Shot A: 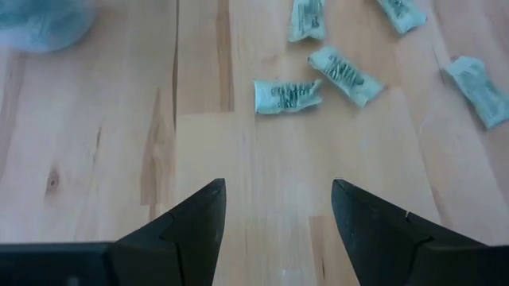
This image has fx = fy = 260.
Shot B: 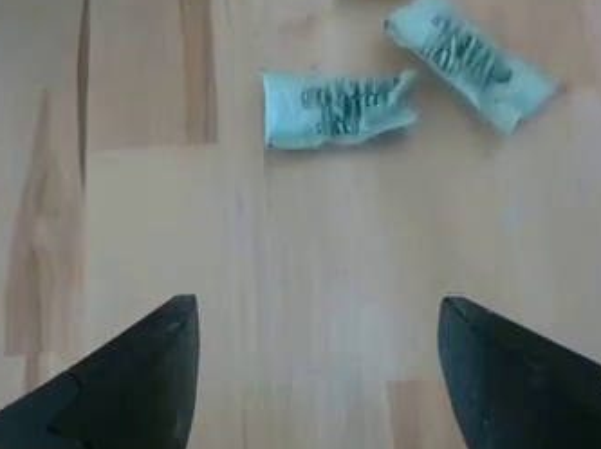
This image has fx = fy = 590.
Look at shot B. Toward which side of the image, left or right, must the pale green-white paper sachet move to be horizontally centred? Left.
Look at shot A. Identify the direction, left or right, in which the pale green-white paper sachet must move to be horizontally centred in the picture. Left.
